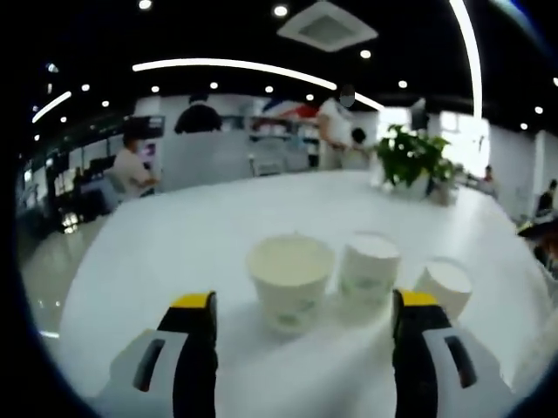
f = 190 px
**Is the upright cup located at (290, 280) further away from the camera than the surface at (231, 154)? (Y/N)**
N

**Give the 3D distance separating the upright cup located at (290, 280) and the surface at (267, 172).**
I get 2753 millimetres.

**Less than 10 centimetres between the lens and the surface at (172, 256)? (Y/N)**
N

